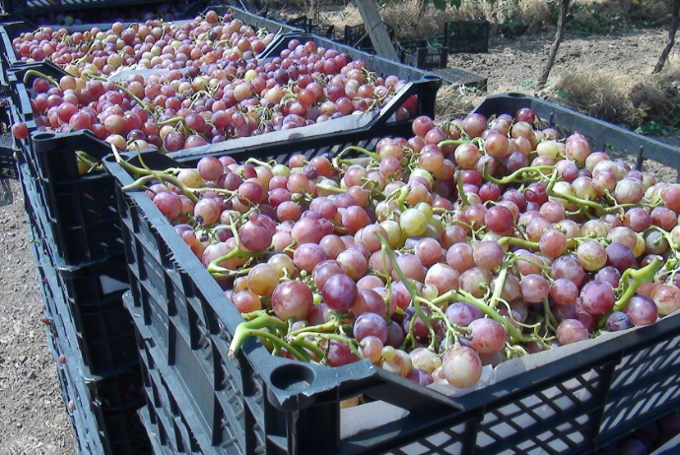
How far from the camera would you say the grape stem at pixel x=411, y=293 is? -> Depth: 547 mm.
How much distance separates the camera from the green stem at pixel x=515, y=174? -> It's about 697 mm away.
